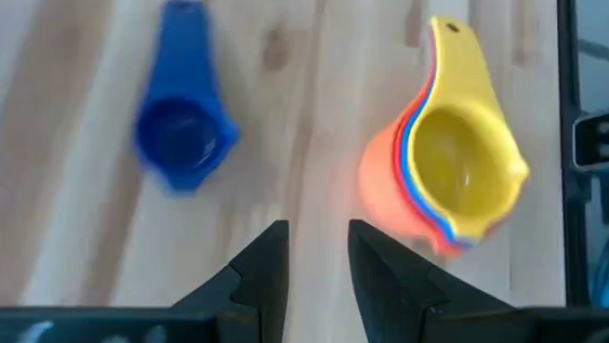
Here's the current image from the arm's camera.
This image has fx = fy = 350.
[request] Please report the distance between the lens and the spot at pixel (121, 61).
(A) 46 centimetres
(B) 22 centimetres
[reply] (B)
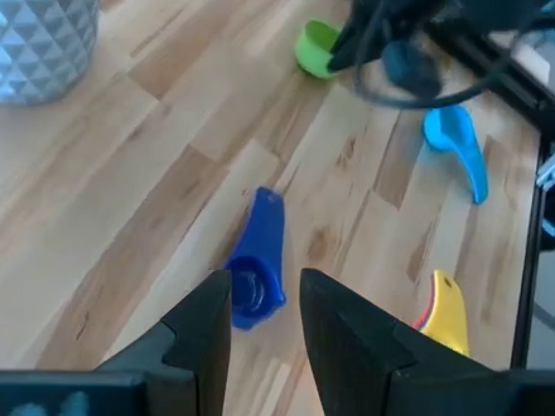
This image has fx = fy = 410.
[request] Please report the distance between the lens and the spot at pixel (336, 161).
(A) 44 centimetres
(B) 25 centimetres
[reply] (A)
